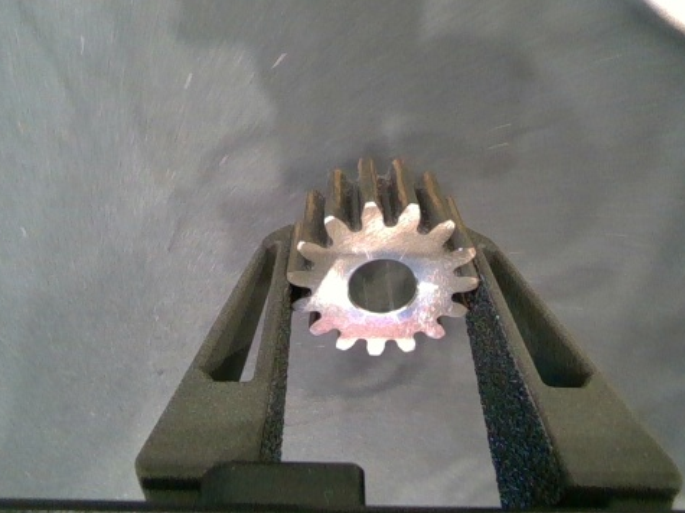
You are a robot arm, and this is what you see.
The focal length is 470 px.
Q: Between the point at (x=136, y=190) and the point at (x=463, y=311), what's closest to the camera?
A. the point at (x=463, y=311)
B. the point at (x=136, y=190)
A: A
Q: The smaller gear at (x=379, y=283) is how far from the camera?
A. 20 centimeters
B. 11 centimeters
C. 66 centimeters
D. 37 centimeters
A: B
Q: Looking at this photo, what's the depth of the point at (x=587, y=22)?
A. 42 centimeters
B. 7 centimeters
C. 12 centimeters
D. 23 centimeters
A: C
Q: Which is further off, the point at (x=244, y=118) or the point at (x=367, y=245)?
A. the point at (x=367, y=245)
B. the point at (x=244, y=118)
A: B
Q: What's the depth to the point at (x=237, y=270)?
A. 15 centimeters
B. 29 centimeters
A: A
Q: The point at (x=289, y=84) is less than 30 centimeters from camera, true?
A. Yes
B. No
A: A
